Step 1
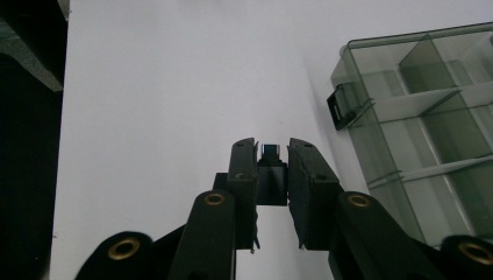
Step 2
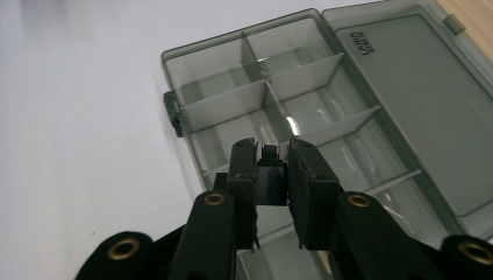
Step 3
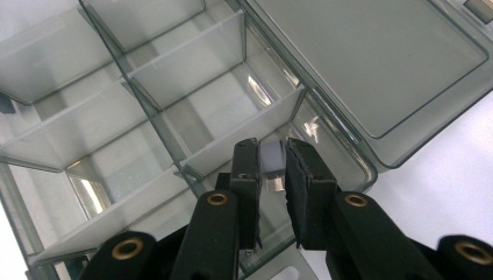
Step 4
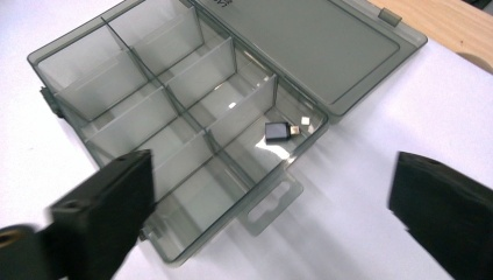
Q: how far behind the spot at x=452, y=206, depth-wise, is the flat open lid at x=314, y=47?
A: 16.7 cm behind.
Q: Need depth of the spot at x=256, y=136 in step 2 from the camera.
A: 20.7 cm or so.
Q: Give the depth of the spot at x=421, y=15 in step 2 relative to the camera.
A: The camera is 24.9 cm from the spot at x=421, y=15 in step 2.
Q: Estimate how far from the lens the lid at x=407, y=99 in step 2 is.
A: 21.6 cm.
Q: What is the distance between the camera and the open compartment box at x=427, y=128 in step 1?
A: The open compartment box at x=427, y=128 in step 1 sits about 19.9 cm away.
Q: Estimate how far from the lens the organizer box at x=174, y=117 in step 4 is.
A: About 21.0 cm from the camera.
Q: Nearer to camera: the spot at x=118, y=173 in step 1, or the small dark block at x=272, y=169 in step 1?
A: Looks like the small dark block at x=272, y=169 in step 1.
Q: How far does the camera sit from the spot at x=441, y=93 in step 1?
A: That's 16.9 cm.
